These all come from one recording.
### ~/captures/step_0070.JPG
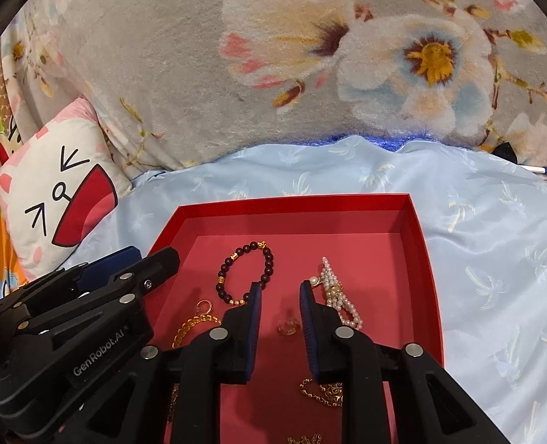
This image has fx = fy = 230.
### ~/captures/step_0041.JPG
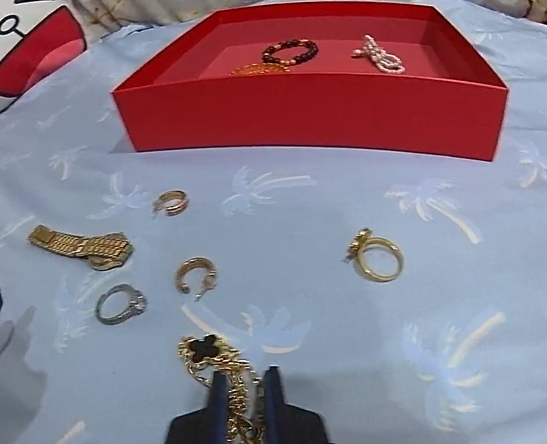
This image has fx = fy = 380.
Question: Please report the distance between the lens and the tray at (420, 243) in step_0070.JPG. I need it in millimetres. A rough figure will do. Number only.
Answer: 142

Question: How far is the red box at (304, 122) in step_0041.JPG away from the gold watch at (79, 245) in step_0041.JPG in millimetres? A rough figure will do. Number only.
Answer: 144

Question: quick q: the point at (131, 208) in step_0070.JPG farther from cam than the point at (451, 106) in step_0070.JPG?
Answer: yes

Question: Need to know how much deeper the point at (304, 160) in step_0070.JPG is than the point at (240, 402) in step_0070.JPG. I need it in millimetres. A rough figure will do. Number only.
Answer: 169

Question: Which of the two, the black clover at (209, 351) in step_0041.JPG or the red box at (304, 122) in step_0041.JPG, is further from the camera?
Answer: red box

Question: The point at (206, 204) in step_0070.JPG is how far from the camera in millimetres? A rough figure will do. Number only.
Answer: 238

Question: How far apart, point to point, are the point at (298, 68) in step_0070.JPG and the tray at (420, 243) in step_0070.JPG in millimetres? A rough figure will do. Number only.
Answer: 243

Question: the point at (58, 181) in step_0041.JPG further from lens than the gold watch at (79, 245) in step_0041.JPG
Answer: yes

